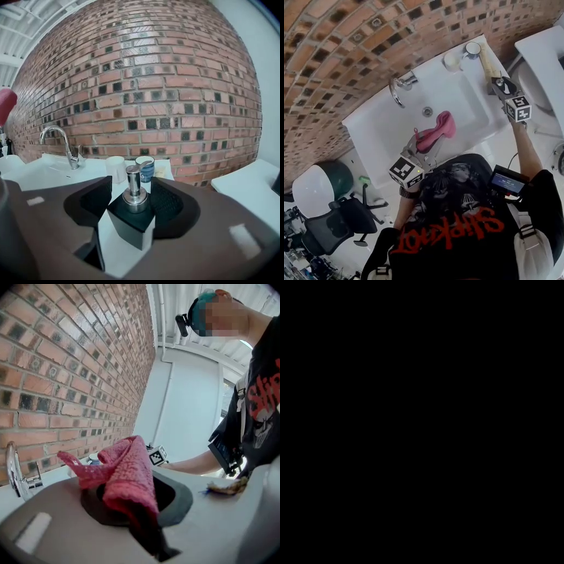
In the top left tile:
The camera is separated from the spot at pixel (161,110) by 35.0 cm.
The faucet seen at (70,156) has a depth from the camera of 35.8 cm.
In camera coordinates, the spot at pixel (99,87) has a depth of 34.0 cm.
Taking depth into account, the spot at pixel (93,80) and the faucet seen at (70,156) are 42.4 cm apart.
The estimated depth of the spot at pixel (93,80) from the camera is 33.1 cm.
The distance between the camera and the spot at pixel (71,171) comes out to 36.1 cm.
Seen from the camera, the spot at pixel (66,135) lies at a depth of 34.1 cm.
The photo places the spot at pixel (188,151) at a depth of 38.3 cm.
